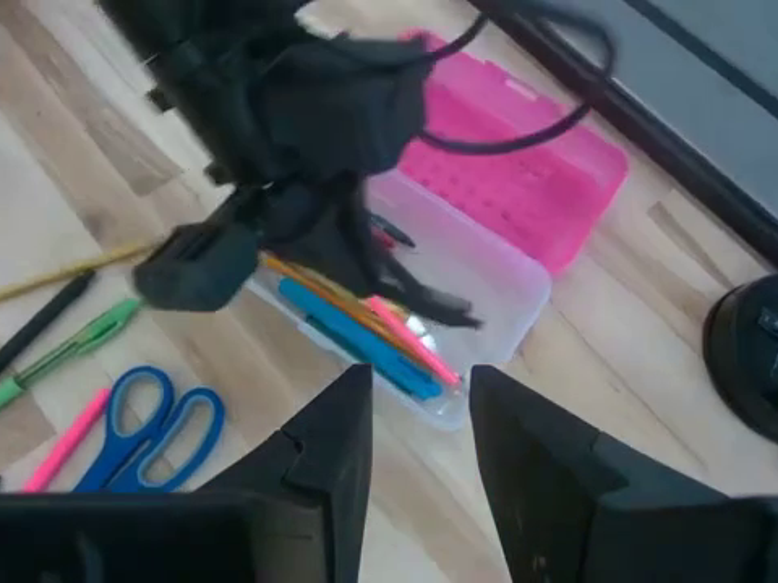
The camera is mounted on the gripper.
If this photo were mirrored side-to-side, on which side of centre would the dark pen at (2, 358) be: left or right? Format: JSON
Answer: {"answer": "right"}
Panning a tight window horizontally from the scissors at (132, 451) toward the dark pen at (2, 358): is that a pan to the left or right? Format: JSON
Answer: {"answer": "left"}
Using top-left origin pixel coordinates, which of the scissors at (132, 451) or the dark pen at (2, 358) has the minimum vertical coordinate? Format: JSON
Answer: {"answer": "the dark pen"}
Scrolling through this picture from its lower end, which of the dark pen at (2, 358) or the scissors at (132, 451) do you come across first? Format: JSON
Answer: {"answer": "the scissors"}
To get the scissors at (132, 451) farther from the gripper, should someone slide it left or right in the camera image? Format: JSON
Answer: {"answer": "left"}
